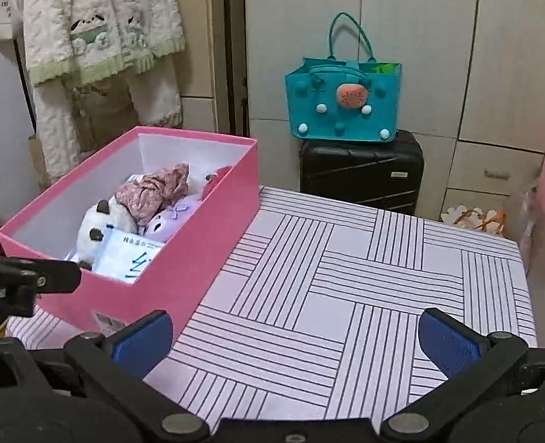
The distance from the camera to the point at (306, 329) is 38 centimetres.
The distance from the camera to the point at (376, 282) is 43 centimetres.
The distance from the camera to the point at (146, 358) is 11 centimetres.
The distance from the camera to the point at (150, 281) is 30 centimetres.
